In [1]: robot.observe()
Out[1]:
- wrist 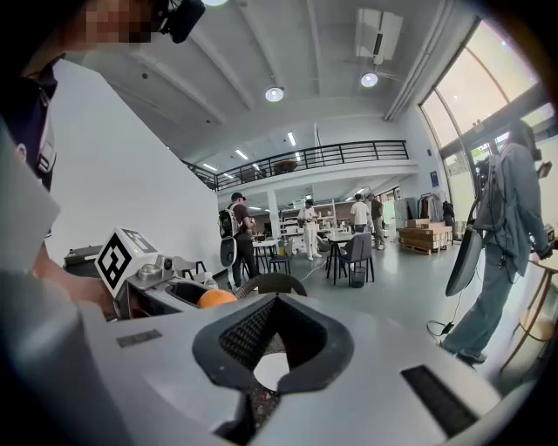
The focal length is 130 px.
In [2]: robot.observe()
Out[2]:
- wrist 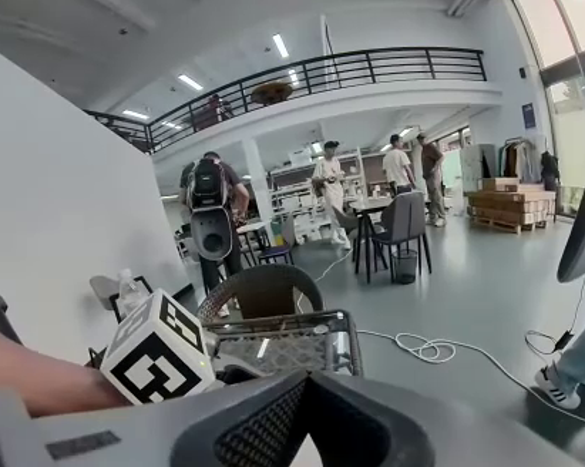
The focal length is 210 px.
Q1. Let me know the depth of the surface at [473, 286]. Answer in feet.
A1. About 4.5 ft.

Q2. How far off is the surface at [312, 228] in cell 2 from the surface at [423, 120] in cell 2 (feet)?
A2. About 13.5 ft.

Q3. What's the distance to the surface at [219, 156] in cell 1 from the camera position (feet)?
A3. About 18.9 ft.

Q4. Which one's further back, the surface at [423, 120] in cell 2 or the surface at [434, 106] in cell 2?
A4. The surface at [423, 120] in cell 2.

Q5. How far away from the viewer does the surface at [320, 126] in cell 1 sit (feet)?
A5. About 13.8 ft.

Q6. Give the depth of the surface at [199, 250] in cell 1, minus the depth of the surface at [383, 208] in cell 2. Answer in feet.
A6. 1.5 ft.

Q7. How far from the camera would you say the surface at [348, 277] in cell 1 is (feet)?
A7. About 6.8 ft.

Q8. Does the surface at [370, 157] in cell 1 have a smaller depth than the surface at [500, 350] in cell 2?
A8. Nope.

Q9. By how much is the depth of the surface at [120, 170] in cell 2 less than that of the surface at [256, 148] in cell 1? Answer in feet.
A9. 12.2 ft.

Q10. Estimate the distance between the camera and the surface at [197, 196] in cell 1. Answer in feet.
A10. About 8.0 ft.

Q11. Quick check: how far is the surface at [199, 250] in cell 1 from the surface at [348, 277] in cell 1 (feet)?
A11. About 9.0 ft.

